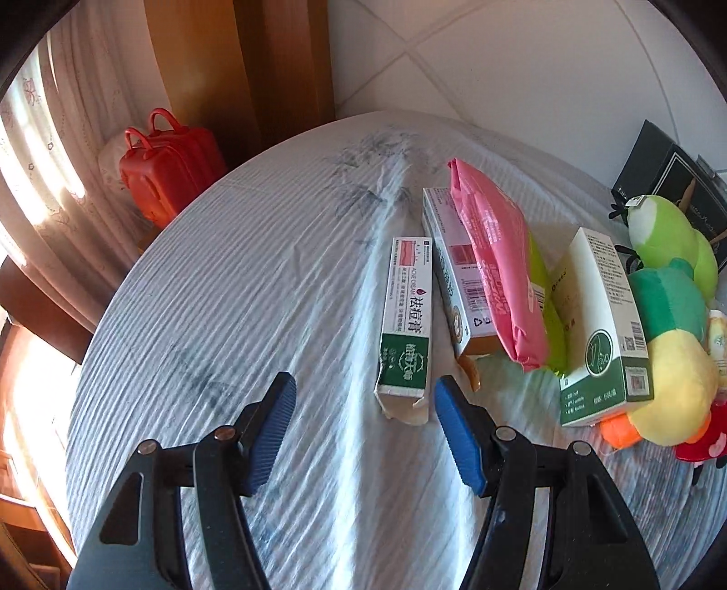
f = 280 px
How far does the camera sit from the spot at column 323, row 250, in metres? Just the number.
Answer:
0.246
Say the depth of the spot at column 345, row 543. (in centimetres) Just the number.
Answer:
12.4
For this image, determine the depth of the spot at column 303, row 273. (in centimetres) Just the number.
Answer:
23.2
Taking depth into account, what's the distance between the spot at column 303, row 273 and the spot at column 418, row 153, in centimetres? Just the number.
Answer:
25.2
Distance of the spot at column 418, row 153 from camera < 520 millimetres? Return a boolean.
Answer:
True
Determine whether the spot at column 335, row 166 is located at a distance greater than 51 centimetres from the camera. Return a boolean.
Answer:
False
